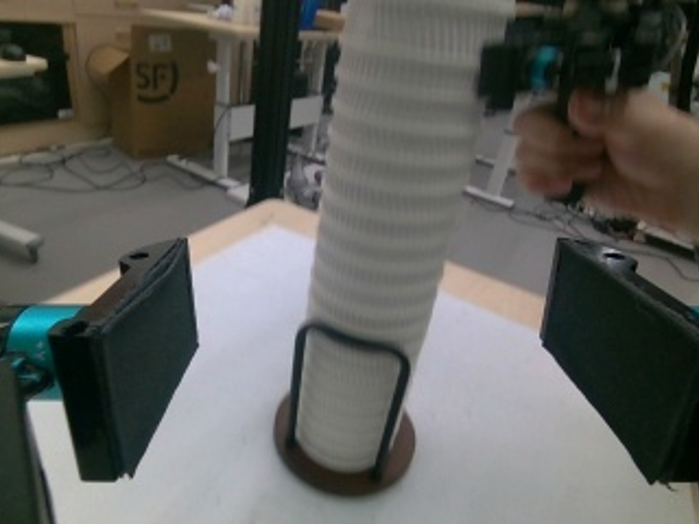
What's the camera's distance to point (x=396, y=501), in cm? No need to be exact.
Its depth is about 33 centimeters.

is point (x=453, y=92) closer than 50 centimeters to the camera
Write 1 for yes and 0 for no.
1

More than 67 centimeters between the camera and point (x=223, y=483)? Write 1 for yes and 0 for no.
0

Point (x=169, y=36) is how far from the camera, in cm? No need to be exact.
227 centimeters, roughly.

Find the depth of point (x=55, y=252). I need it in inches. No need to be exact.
Point (x=55, y=252) sits about 63 inches away.

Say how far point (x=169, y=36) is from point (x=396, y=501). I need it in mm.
My estimate is 2501 millimeters.

